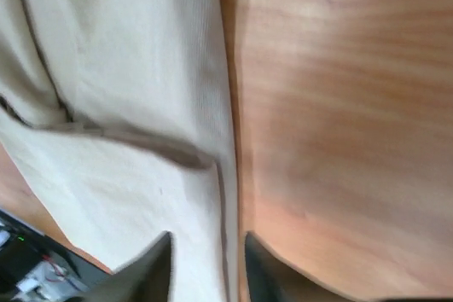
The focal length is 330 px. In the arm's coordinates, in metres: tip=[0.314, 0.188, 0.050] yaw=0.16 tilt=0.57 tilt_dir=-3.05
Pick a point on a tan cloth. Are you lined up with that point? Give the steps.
Tan cloth: pixel (124, 66)
Going straight down, the gripper lands at: (244, 193)
Offset right in the image ≈ -0.061 m
Offset up in the image ≈ 0.053 m
Image right, in the arm's axes = (cos(yaw), sin(yaw)) = (cos(0.16), sin(0.16)) = (0.987, 0.159)
Image up, in the arm's axes = (-sin(yaw), cos(yaw)) = (-0.159, 0.987)
Move = offset right × image right + offset up × image up = -0.061 × (0.987, 0.159) + 0.053 × (-0.159, 0.987) = (-0.069, 0.043) m
New position = tip + move = (0.314, 0.188) + (-0.069, 0.043) = (0.245, 0.231) m
Length of the move = √((-0.069)² + 0.043²) = 0.081 m
Lined up (within 0.02 m)? 0.081 ≥ 0.02, so no
